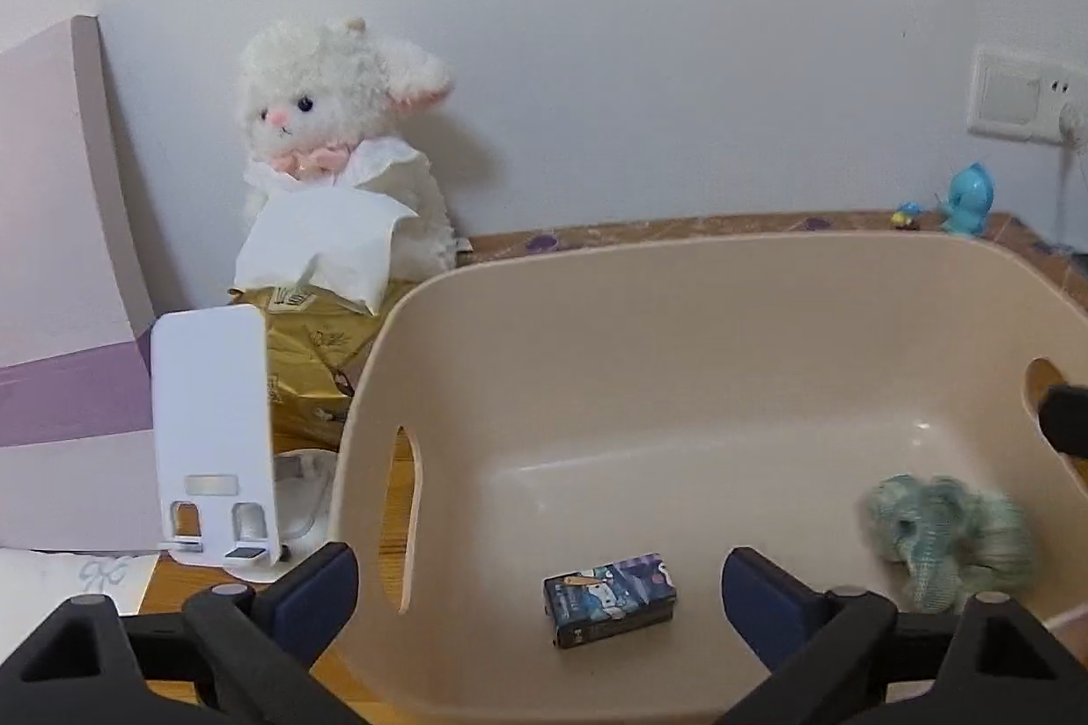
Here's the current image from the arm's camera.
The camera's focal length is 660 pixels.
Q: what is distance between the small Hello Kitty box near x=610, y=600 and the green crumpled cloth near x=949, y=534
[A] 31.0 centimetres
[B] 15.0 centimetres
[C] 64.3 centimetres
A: [B] 15.0 centimetres
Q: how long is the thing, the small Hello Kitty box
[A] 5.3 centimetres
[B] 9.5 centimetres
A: [A] 5.3 centimetres
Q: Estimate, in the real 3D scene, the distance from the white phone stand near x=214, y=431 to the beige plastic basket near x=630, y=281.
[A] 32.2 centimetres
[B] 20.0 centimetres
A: [B] 20.0 centimetres
